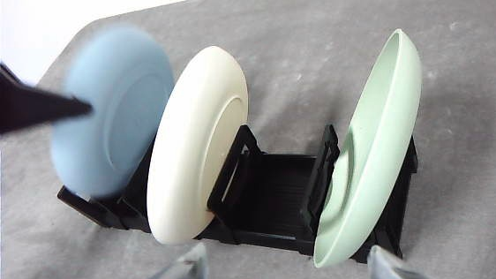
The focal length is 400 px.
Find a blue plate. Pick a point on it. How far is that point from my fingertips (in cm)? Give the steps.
Where the fingertips would meet: pixel (289, 258), depth: about 13.4 cm
Blue plate: pixel (120, 72), depth: about 37.5 cm
Ahead = object depth - fingertip depth = 37.5 - 13.4 = 24.1 cm
Right of the fingertips: about -15.8 cm
Down from the fingertips: about -12.8 cm
Straight-line distance = sqrt(ahead^2 + right^2 + down^2) = sqrt(24.1^2 + (-15.8)^2 + (-12.8)^2) = 31.5 cm
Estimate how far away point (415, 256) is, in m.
0.360
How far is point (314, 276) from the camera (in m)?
0.384
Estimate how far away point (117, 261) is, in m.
0.490
